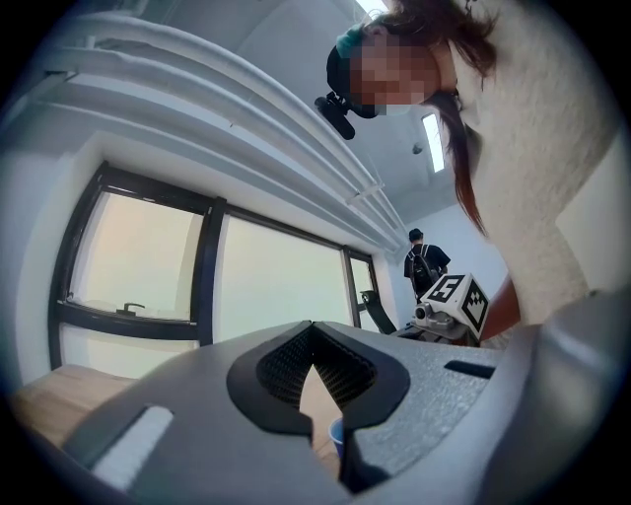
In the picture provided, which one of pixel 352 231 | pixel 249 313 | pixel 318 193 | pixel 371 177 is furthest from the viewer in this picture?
pixel 352 231

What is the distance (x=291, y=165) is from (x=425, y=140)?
2579mm

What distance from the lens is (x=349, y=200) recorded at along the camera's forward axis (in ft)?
4.893

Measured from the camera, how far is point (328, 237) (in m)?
1.833

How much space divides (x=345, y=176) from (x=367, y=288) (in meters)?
1.809

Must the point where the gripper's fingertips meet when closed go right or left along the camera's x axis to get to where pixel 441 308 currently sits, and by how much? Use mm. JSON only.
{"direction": "right", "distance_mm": 167}

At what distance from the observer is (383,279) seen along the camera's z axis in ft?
8.159

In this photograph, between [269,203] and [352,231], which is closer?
[269,203]

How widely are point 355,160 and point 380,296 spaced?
2.254 metres

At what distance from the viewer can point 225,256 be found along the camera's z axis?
97.9 centimetres

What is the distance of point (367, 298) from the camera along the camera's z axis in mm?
1501

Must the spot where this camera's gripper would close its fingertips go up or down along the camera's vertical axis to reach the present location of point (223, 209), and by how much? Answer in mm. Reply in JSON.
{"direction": "up", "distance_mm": 343}

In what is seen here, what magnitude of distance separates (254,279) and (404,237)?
282.1 centimetres

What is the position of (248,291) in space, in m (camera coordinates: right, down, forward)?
(-0.476, 0.312, 1.022)

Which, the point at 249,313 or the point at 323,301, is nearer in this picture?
the point at 249,313

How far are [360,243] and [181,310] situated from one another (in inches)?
83.05

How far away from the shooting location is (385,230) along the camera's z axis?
2316 millimetres

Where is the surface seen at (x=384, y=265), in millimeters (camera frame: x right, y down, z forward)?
(1268, 301, 2533)

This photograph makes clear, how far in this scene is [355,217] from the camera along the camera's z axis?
6.225 ft

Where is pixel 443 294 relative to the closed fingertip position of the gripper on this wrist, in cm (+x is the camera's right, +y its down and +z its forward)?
(18.1, 1.3, 6.2)

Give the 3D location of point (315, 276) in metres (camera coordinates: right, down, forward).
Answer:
(0.024, 0.299, 1.595)

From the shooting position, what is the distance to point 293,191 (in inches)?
48.71

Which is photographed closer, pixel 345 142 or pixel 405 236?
pixel 345 142

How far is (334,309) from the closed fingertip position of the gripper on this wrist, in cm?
168.2

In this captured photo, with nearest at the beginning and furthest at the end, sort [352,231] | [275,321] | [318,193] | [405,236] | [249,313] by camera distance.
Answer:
[249,313]
[275,321]
[318,193]
[352,231]
[405,236]

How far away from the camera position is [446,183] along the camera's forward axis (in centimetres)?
254.9

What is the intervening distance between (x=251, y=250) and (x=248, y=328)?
0.600 m
